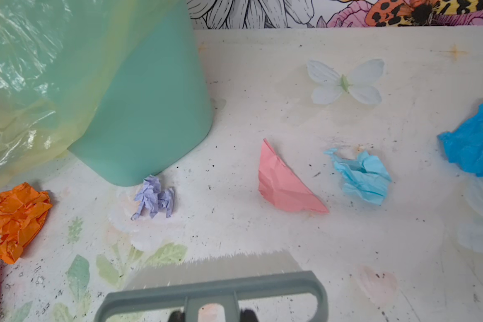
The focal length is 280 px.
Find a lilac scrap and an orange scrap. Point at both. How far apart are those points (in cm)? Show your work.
Lilac scrap: pixel (155, 199), depth ≈ 35.0 cm
Orange scrap: pixel (15, 212), depth ≈ 39.2 cm
Difference across the image ≈ 20.8 cm
Depth difference = 39.2 - 35.0 = 4.2 cm
Total distance = √(difference across the image² + depth difference²) = √(20.8² + 4.2²) = 21.2 cm
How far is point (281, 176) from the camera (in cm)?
34.5
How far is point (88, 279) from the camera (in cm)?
34.3
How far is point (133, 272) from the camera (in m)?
0.334
